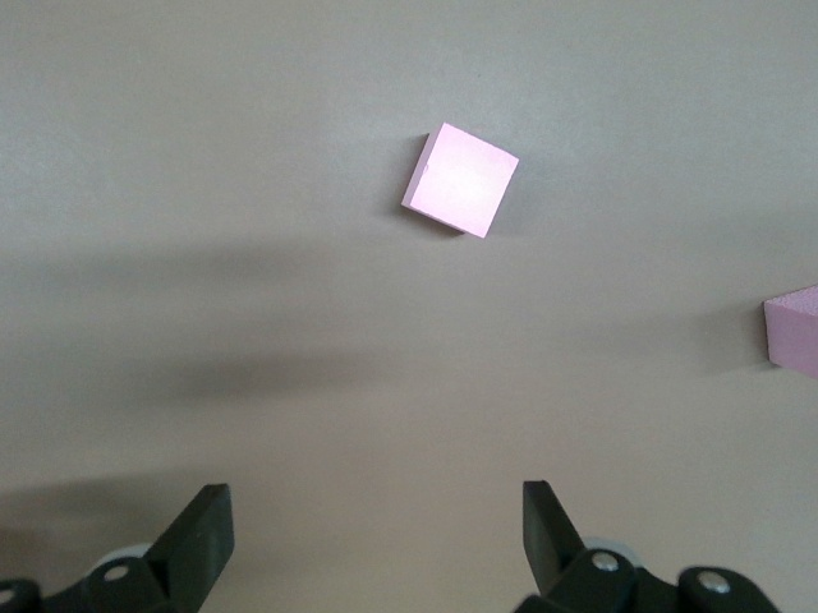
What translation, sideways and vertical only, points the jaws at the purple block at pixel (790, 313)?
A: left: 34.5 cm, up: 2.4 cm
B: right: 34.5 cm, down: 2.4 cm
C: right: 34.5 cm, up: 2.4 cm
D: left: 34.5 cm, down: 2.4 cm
C
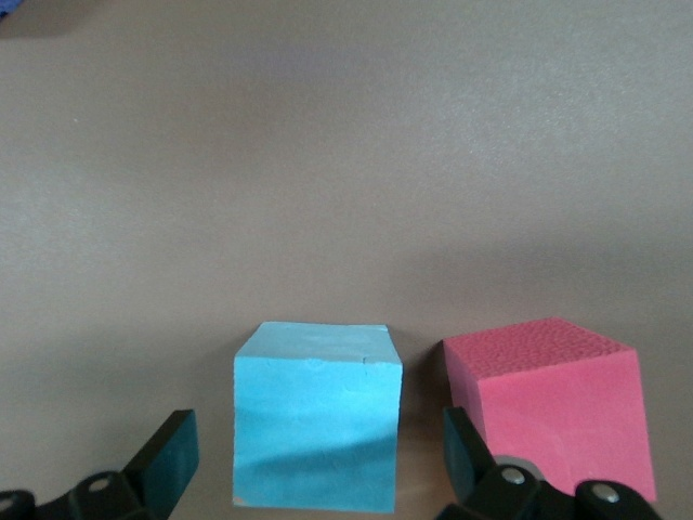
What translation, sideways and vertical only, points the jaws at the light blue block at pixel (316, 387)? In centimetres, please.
Left: 0.1 cm, up: 1.5 cm
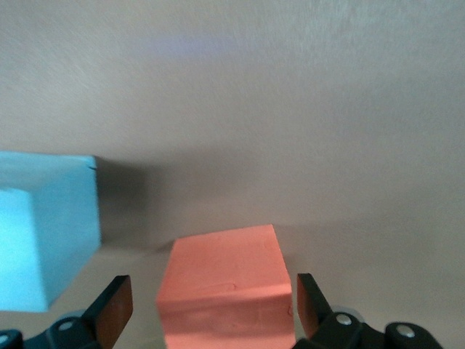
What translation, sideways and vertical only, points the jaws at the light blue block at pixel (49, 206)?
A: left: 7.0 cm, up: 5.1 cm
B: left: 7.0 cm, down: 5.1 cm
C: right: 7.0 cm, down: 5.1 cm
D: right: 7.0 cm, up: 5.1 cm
A
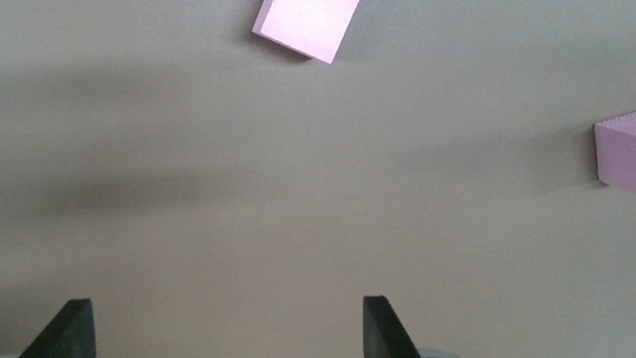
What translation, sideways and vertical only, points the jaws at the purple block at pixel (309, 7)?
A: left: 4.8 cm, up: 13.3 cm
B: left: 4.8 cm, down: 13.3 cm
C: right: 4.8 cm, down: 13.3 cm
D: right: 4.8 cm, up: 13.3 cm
D
